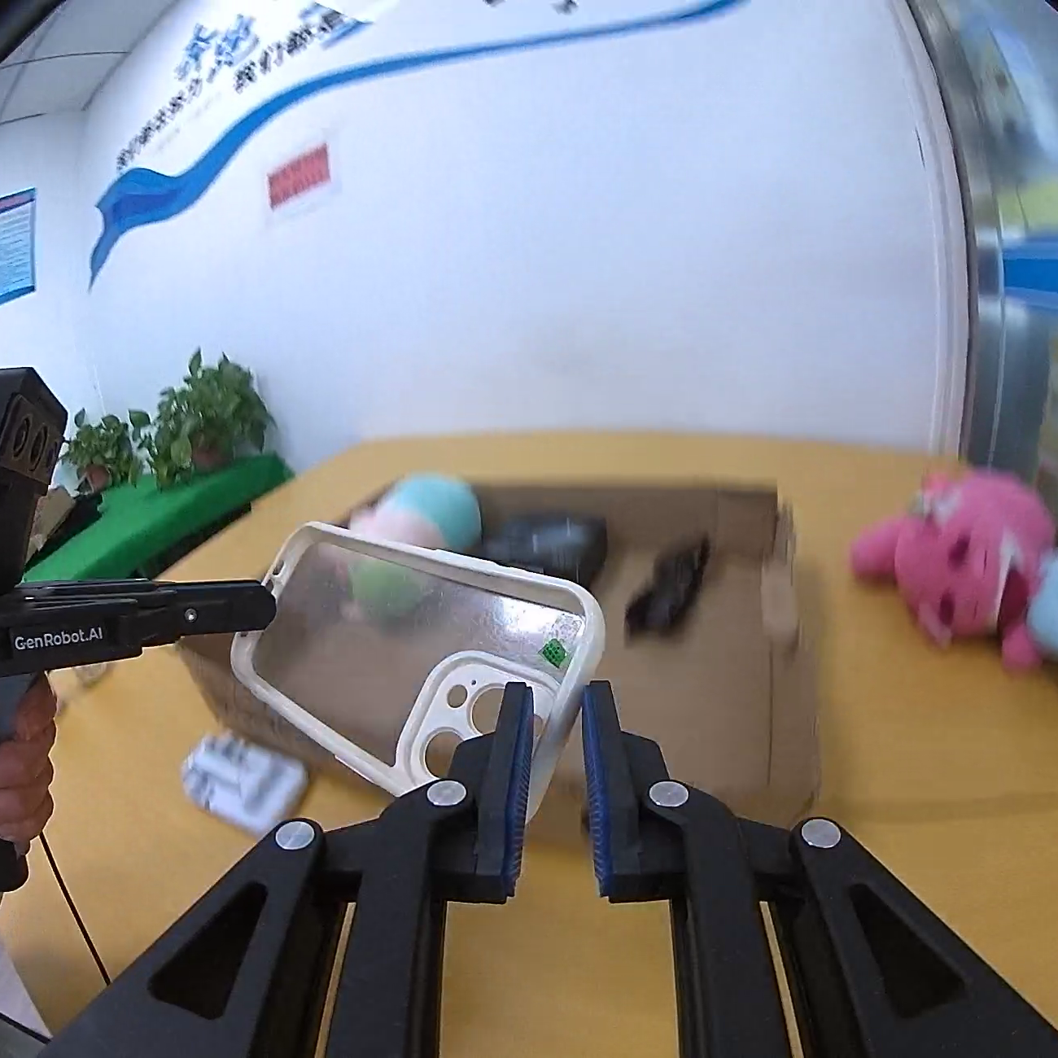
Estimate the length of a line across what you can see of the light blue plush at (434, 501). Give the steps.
Actual size ≈ 10.6 cm
Opposite edges: (401, 479), (481, 532)
Size in pixels = √((481 − 401)² + (532 − 479)²) = 96 px
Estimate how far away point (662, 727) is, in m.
0.325
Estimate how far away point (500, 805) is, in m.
0.076
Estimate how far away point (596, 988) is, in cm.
18.1
